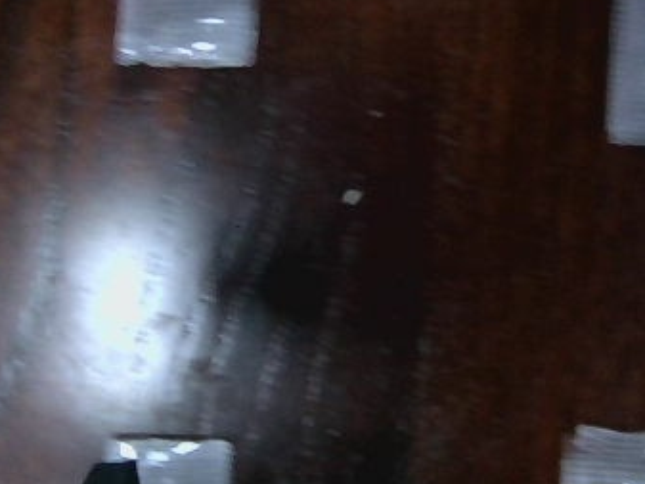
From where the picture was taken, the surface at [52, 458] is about 9.0 in away.
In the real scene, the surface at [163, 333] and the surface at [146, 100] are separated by 2.3 in, point to point.
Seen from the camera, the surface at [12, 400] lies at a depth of 8.9 in.
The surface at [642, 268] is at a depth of 8.7 in.
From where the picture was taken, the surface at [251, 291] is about 8.8 in away.
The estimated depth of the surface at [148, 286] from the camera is 8.8 in.
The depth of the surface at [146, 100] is 8.5 in.
